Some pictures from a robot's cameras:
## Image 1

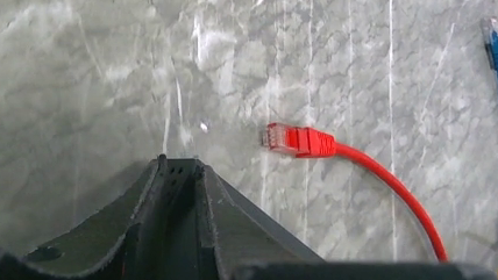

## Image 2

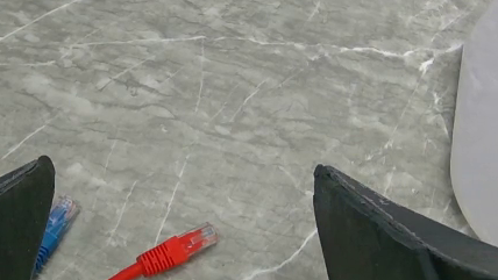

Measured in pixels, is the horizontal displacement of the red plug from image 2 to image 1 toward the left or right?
Right.
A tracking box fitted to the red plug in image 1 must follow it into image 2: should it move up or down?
Down.
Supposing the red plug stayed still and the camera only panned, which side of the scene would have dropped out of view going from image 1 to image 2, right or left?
Left.
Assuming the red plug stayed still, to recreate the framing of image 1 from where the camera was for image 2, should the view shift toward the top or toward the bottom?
Toward the bottom.
